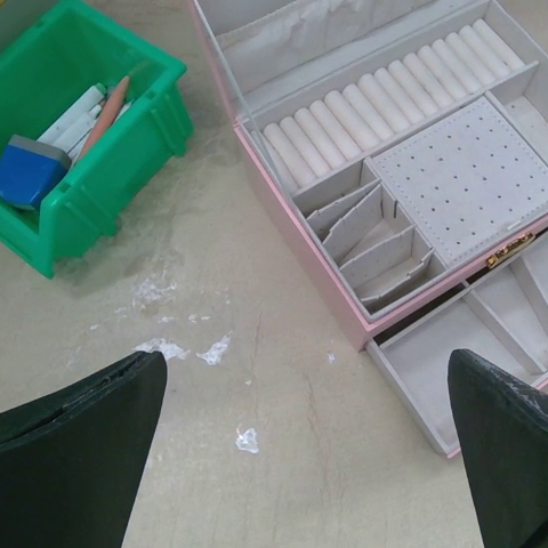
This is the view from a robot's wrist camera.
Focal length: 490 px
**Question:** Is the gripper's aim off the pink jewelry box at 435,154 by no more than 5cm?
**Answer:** No.

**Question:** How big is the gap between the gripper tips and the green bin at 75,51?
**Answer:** About 38.0cm straight-line.

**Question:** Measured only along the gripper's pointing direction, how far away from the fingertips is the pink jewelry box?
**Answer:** I'd say 21.4cm.

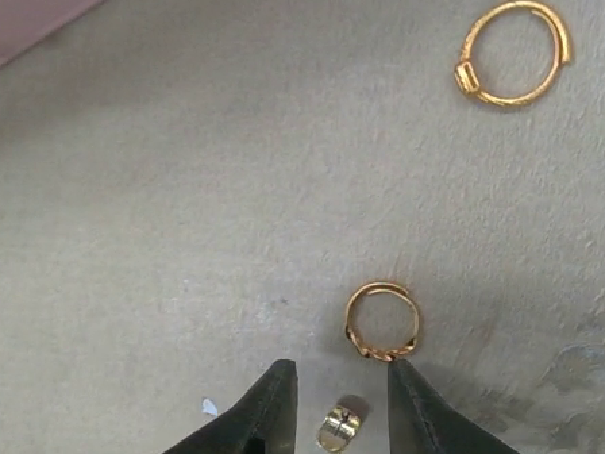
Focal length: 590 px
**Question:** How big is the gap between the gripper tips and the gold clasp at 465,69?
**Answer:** About 7.7cm straight-line.

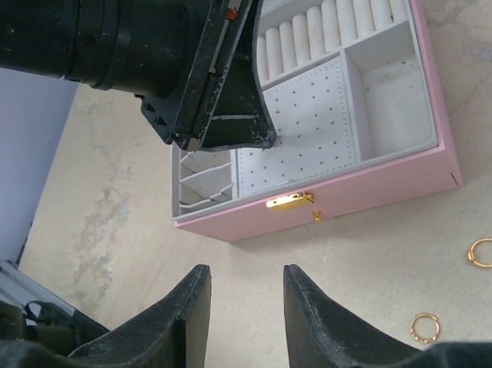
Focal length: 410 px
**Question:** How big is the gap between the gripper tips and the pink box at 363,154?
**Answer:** About 17.0cm straight-line.

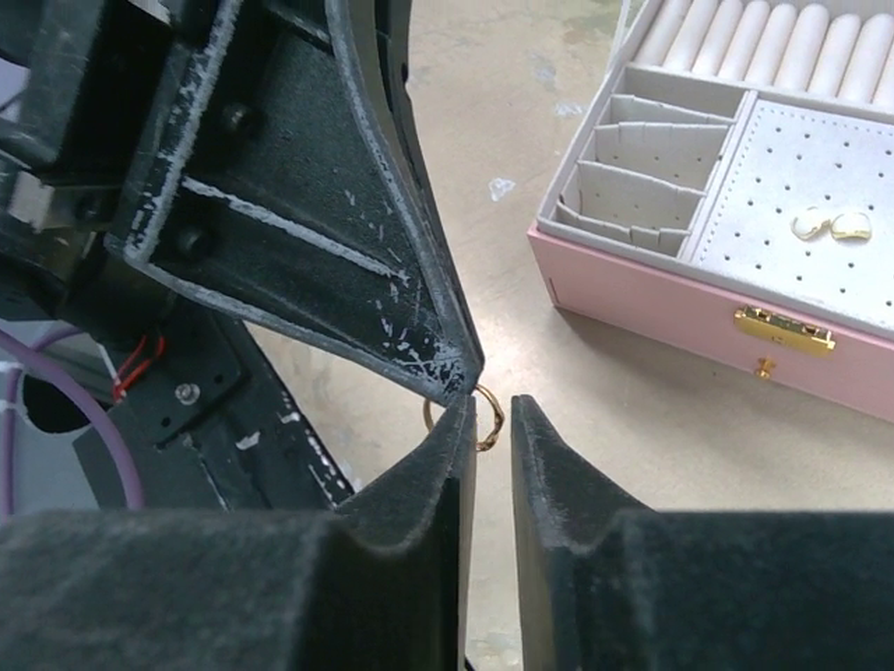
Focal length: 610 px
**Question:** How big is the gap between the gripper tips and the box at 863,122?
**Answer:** About 22.1cm straight-line.

